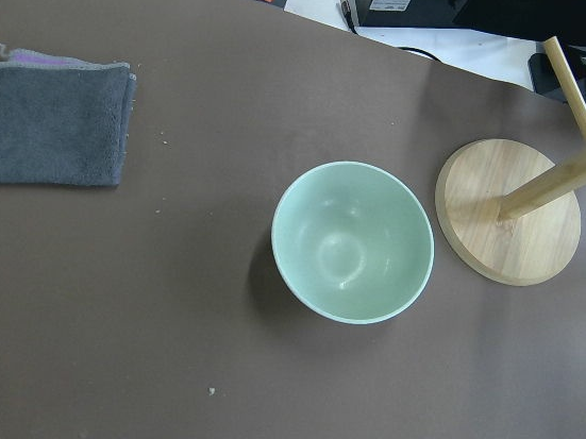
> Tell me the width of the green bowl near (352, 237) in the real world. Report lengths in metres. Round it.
Something like 0.13 metres.
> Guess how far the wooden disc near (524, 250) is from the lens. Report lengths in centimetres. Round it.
Maybe 47 centimetres.
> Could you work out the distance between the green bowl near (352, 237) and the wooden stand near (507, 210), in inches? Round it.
Just about 6 inches.
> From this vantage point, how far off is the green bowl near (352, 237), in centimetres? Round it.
Its depth is about 44 centimetres.
